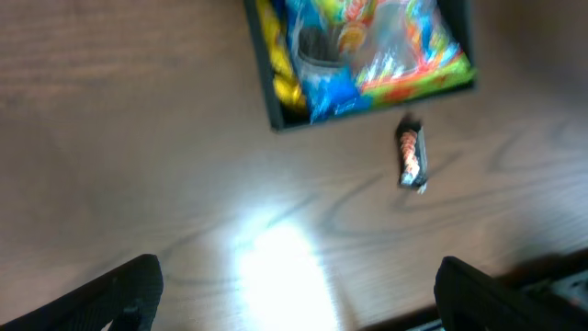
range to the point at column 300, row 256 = 37 cm.
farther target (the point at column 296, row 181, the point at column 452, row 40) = The point at column 296, row 181.
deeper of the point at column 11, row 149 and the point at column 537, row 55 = The point at column 537, row 55.
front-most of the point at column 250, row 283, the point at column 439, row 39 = The point at column 439, row 39.
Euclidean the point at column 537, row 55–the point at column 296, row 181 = 34 cm.
